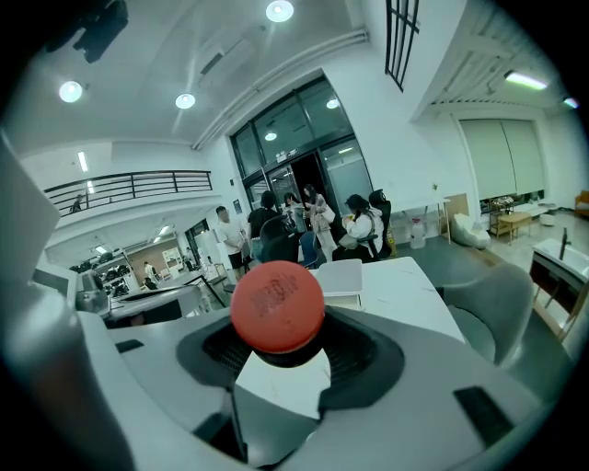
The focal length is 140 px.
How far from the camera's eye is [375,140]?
222.5 centimetres

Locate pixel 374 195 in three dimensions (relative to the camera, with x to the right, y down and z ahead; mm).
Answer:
(985, -521, 1501)

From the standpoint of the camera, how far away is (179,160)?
340.1cm

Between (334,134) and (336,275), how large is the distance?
3.39 metres

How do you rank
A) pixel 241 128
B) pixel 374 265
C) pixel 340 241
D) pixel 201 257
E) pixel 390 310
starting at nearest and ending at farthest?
pixel 390 310, pixel 374 265, pixel 340 241, pixel 241 128, pixel 201 257

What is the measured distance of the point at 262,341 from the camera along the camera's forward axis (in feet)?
0.32

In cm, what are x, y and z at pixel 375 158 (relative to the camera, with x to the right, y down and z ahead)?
(167.2, -162.2, 235.3)

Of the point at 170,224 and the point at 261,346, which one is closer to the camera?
the point at 261,346

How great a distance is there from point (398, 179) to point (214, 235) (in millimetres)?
5435

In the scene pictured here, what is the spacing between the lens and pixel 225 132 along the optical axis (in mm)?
3572

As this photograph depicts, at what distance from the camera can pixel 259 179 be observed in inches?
155.21

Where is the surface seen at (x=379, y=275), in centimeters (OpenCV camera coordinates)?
(39.1, 16.6, 55.6)

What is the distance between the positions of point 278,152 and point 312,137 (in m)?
1.02

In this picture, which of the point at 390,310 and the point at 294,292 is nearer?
the point at 294,292

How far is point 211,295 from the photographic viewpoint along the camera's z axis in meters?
2.04

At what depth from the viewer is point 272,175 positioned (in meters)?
3.70

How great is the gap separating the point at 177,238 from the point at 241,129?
248.08 inches

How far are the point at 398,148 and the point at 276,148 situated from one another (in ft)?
9.84

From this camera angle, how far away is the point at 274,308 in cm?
10.0

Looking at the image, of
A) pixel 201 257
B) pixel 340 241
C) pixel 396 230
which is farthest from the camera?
pixel 201 257

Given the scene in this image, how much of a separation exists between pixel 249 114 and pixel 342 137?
110.57 inches

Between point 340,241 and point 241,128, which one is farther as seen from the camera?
point 241,128

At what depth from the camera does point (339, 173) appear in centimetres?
297.8
